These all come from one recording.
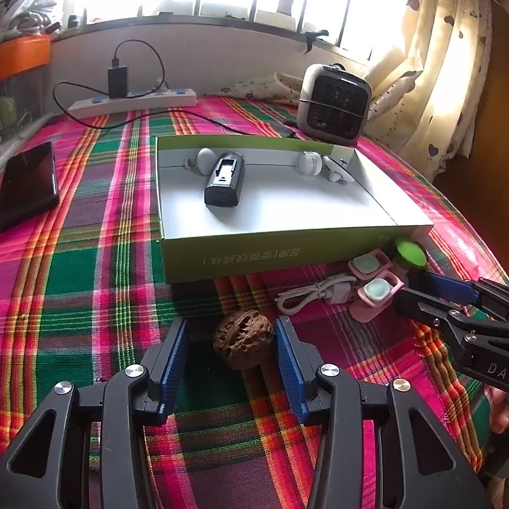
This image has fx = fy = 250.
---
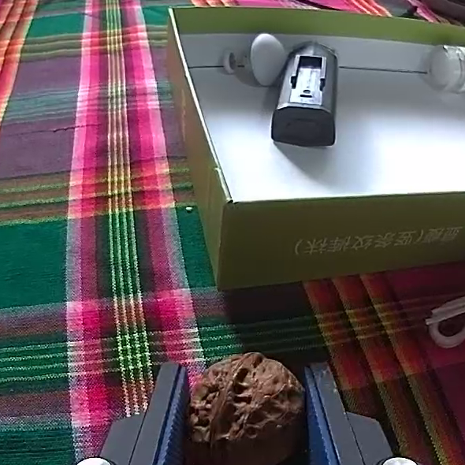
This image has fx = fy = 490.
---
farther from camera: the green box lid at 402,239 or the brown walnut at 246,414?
I'd go with the green box lid.
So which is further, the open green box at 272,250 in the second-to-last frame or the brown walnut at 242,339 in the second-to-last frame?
The open green box is further away.
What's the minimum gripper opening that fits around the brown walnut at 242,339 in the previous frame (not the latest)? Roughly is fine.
Somewhere near 0.03 meters.
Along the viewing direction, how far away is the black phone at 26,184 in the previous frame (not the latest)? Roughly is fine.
Estimated at 0.18 meters.
